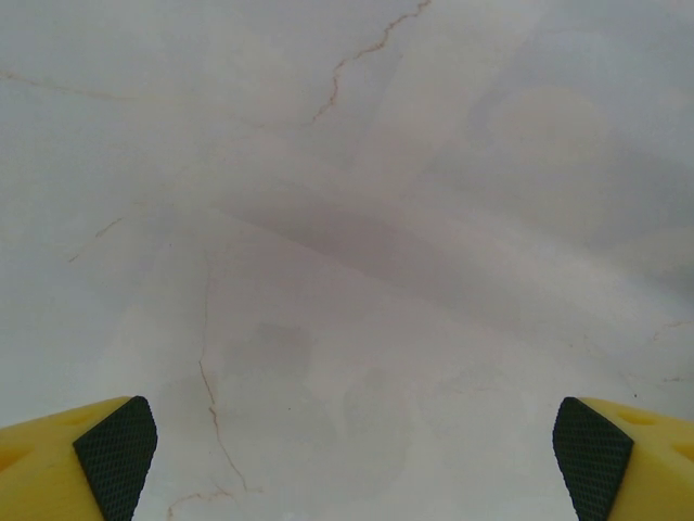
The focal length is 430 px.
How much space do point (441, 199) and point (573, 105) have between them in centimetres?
9.0

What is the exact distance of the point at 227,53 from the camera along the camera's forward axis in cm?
18.3

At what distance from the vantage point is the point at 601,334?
0.186 m

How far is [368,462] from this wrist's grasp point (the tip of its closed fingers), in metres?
0.077

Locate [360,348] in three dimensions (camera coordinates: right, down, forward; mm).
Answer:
(5, 35, 166)

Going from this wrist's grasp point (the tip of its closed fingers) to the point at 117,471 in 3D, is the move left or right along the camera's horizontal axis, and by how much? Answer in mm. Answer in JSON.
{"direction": "left", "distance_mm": 46}

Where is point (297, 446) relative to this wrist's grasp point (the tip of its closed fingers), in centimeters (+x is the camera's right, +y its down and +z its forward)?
(-2.0, 3.3, 6.2)

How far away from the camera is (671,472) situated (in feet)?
0.201

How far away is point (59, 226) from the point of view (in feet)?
0.513

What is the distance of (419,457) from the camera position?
0.162 meters

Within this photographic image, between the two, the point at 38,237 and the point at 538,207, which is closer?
the point at 38,237

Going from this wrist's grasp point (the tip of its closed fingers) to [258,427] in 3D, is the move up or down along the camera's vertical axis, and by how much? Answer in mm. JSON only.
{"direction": "down", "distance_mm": 26}

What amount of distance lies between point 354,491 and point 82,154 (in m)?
0.163

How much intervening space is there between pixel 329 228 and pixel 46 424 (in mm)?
117

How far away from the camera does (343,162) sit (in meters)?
0.181

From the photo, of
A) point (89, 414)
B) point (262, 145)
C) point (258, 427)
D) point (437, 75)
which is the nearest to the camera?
point (89, 414)

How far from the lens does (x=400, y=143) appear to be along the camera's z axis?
188mm

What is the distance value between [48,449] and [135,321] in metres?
0.092

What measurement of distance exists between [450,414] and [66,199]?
168 mm

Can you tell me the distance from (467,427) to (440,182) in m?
0.102

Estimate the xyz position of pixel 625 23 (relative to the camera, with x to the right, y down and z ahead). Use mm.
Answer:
(150, -128, 229)

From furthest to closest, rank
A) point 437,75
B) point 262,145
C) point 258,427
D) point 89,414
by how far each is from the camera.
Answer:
point 437,75
point 262,145
point 258,427
point 89,414

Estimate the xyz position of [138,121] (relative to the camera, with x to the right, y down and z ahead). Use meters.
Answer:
(-0.084, -0.056, 0.170)

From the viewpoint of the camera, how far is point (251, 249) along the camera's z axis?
16.7 cm

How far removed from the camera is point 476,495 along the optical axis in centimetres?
16.2

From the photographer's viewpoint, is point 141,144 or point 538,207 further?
point 538,207

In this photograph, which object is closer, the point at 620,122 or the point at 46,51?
the point at 46,51
